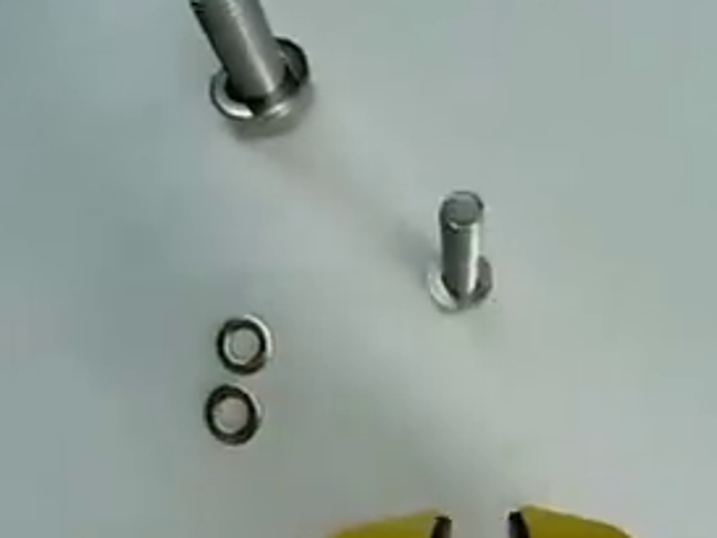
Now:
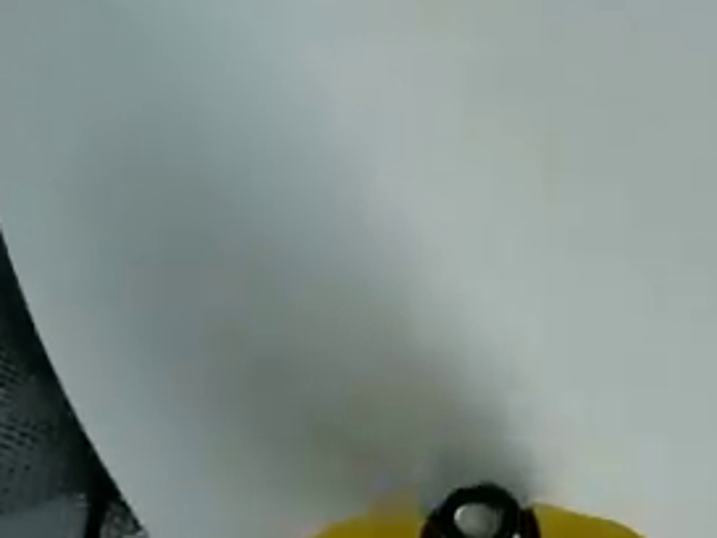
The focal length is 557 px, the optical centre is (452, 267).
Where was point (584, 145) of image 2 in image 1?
out of view
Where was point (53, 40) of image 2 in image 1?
out of view
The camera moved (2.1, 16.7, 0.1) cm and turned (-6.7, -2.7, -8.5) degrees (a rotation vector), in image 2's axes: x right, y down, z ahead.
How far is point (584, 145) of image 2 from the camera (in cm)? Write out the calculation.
In image 1: out of view, so can't triangulate
Depth ≈ 14.3 cm
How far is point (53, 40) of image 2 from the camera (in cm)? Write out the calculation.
In image 1: out of view, so can't triangulate
Depth ≈ 15.5 cm
